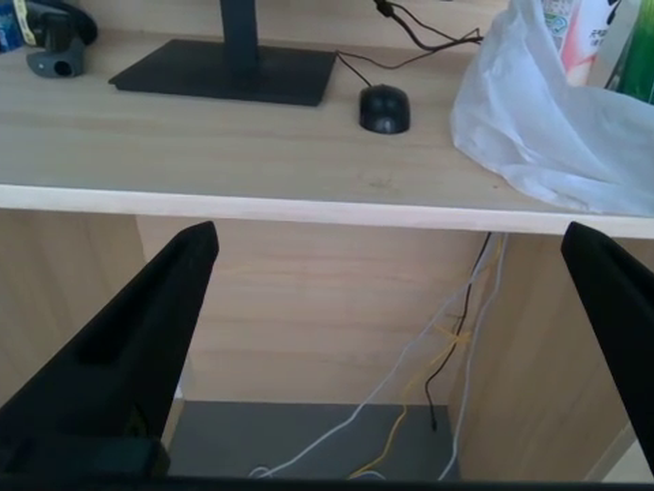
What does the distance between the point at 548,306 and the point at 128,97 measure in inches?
25.34

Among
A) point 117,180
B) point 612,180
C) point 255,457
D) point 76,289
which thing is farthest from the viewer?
point 255,457

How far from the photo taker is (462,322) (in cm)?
99.4

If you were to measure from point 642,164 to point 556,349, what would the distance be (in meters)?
0.47

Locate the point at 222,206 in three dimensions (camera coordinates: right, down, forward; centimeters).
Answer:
(-7.2, -2.7, 31.8)

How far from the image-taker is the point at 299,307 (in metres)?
1.03

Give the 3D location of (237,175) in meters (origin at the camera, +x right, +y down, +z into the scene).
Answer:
(-0.067, -0.053, 0.346)

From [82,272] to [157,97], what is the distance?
0.39 metres

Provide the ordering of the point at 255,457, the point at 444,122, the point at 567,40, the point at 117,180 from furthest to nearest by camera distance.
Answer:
the point at 255,457 > the point at 444,122 > the point at 567,40 > the point at 117,180

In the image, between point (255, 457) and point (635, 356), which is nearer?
point (635, 356)

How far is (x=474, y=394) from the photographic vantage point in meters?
0.98

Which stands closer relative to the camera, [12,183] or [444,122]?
[12,183]

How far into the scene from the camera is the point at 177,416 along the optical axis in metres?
1.21

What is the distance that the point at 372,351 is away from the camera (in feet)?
3.63

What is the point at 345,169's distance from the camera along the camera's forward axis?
14.26 inches

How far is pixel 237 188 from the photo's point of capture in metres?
0.33

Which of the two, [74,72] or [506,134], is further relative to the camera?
[74,72]

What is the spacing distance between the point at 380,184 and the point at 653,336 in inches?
10.51

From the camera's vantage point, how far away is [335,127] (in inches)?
17.17

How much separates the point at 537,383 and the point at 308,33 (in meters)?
0.68

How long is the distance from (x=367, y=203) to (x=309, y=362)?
35.35 inches

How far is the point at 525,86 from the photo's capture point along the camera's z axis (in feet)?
1.11

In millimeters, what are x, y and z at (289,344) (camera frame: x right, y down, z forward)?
(-91, 247, 1110)
